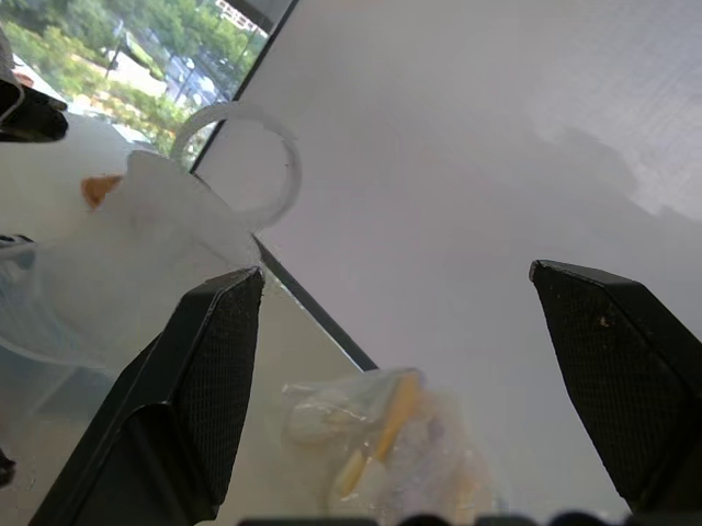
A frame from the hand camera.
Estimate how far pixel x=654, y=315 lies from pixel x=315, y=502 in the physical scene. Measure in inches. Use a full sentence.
In the real scene, pixel x=315, y=502 and pixel x=654, y=315 are separated by 12.9 inches, point to point.
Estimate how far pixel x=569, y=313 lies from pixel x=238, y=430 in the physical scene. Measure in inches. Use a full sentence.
In the real scene, pixel x=238, y=430 and pixel x=569, y=313 are separated by 2.7 inches, point to point.
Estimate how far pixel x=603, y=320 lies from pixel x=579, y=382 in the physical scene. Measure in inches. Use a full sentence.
In the real scene, pixel x=579, y=382 and pixel x=603, y=320 are separated by 0.6 inches, point to point.
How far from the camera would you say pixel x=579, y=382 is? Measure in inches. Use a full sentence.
Seen from the camera, pixel x=579, y=382 lies at a depth of 3.3 inches.
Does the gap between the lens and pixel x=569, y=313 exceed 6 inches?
No.
